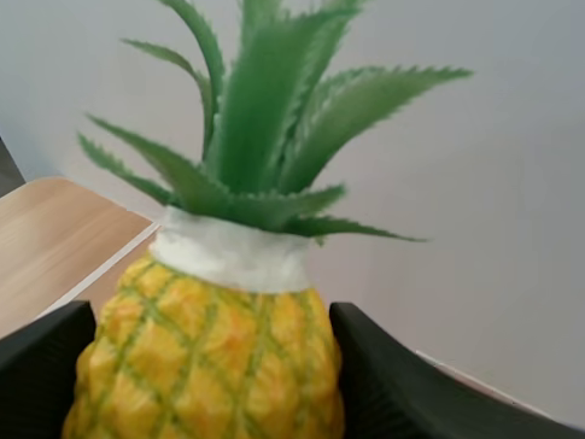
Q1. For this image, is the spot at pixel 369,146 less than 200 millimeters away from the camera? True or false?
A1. false

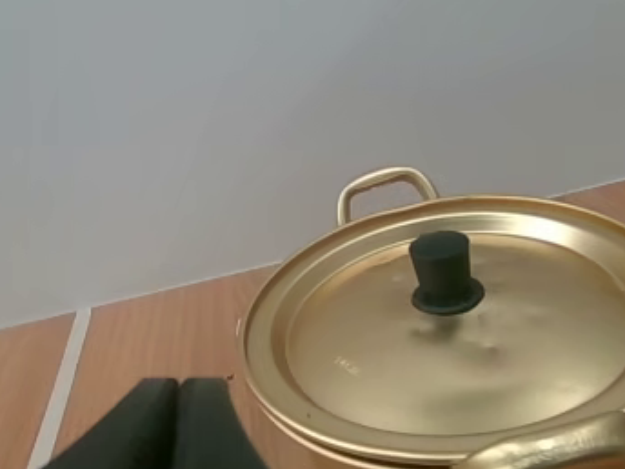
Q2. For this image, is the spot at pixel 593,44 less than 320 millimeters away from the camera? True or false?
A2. false

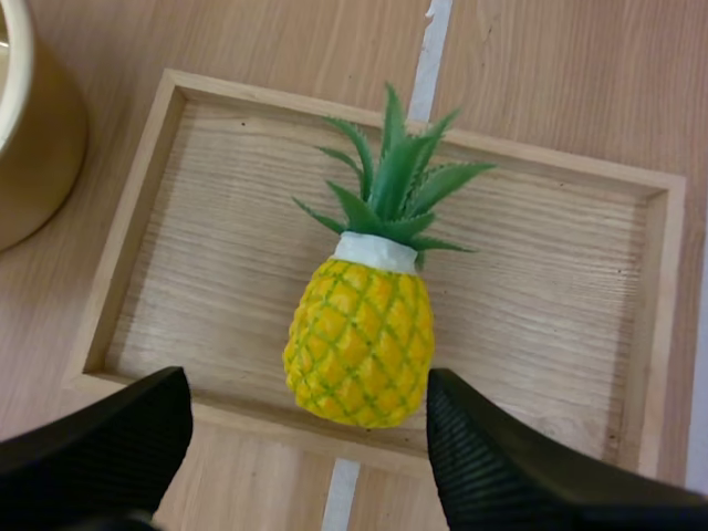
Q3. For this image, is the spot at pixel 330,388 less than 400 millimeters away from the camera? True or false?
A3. true

